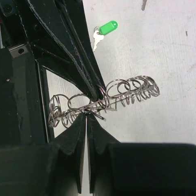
Q: After a 130mm push forward along its pointing axis, is the end effector still shy of the green key at pixel column 104, row 29?
a: Yes
b: No
A: a
Q: The green key at pixel column 104, row 29, left of the hand or right of it?
a: right
b: left
A: a
